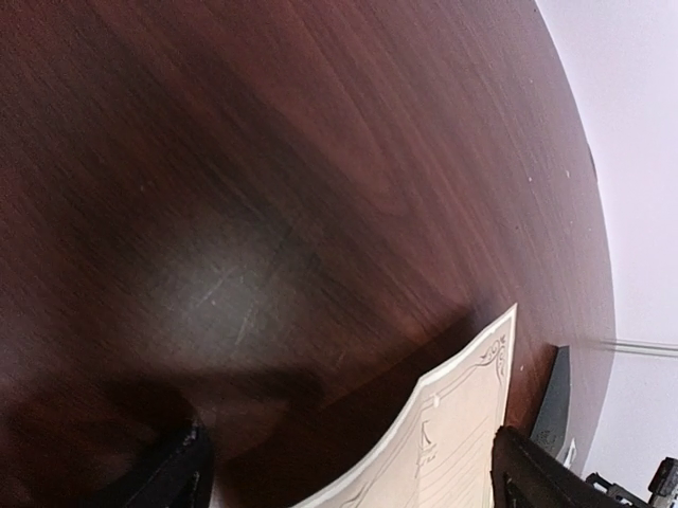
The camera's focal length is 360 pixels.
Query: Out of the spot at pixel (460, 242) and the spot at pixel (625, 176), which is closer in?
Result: spot at pixel (460, 242)
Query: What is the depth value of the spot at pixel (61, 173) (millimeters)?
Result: 68
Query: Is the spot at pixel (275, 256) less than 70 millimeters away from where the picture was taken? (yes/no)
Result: no
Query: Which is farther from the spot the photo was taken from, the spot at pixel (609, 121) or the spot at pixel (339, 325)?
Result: spot at pixel (609, 121)
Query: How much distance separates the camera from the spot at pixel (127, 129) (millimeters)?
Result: 79
